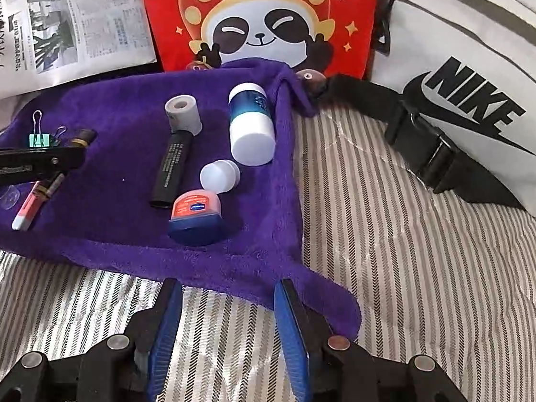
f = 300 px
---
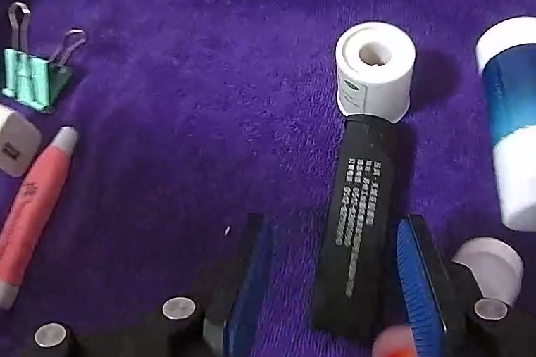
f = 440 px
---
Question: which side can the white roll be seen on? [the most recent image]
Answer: right

